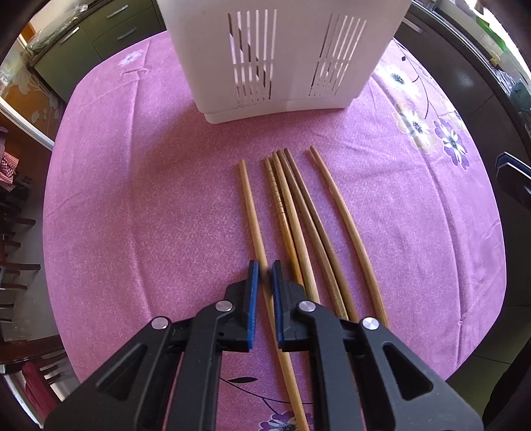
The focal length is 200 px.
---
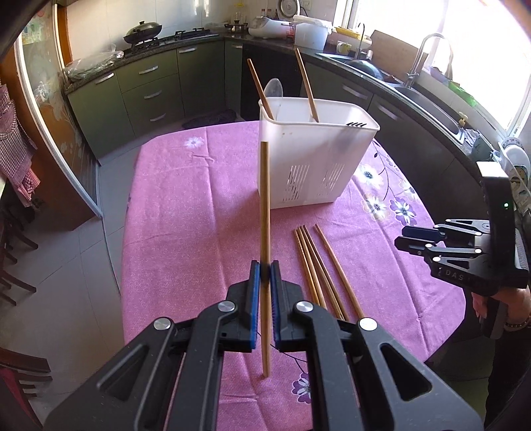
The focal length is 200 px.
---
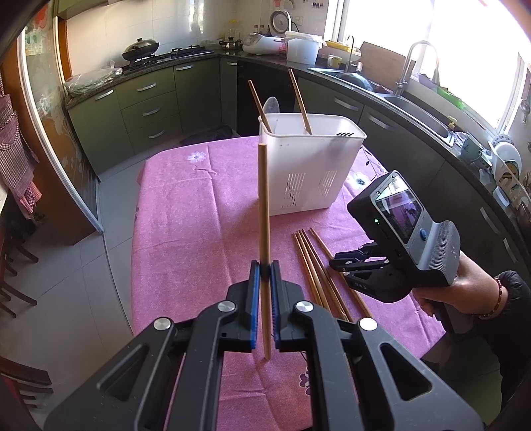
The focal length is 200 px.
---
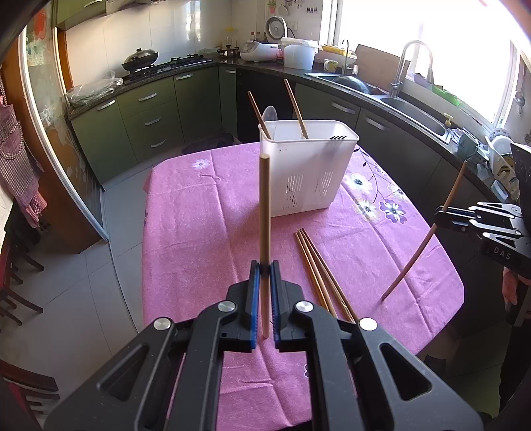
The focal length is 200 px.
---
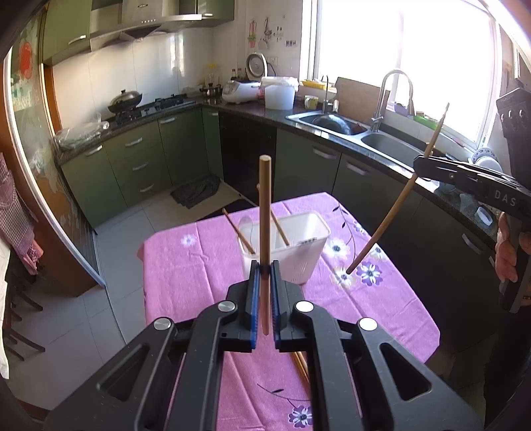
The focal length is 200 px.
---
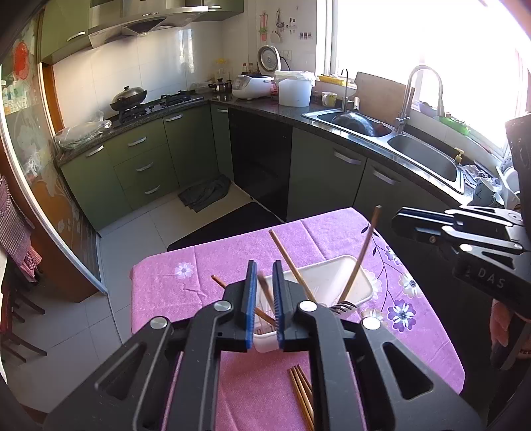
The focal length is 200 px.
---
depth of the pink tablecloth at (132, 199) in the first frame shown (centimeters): 14
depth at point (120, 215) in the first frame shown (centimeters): 14
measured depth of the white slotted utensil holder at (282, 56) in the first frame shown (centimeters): 9
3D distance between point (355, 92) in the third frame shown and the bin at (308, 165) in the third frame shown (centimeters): 71
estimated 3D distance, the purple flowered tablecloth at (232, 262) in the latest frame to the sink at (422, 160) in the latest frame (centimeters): 102
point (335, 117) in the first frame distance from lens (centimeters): 16
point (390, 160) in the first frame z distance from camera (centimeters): 15
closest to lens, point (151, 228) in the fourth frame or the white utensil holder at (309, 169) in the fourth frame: white utensil holder at (309, 169) in the fourth frame
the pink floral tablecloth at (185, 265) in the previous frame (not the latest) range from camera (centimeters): 45
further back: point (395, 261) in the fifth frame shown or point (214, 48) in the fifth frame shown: point (214, 48) in the fifth frame shown
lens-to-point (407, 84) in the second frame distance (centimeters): 72
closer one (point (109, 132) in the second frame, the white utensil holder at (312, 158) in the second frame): white utensil holder at (312, 158) in the second frame
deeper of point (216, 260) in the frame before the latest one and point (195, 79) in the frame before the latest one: point (195, 79) in the frame before the latest one
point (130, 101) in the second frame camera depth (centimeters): 112
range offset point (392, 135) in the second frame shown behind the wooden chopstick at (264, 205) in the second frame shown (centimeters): 53
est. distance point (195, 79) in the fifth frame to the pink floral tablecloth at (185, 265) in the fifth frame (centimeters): 215
